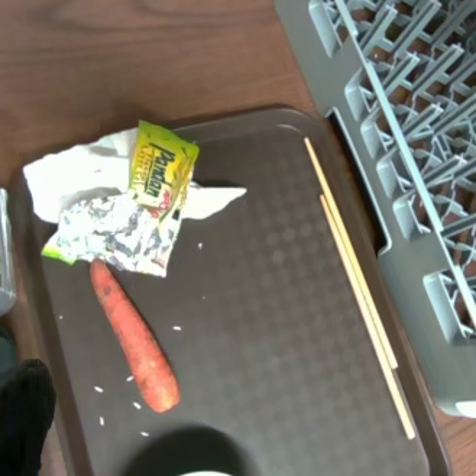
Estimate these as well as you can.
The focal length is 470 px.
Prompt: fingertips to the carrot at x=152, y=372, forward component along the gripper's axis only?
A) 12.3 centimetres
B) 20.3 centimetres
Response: B

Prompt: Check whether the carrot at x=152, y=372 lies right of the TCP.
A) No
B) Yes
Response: A

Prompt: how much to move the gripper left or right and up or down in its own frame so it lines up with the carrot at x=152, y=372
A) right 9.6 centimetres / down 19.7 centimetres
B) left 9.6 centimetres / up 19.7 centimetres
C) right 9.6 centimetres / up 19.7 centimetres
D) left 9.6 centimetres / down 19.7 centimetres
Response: D

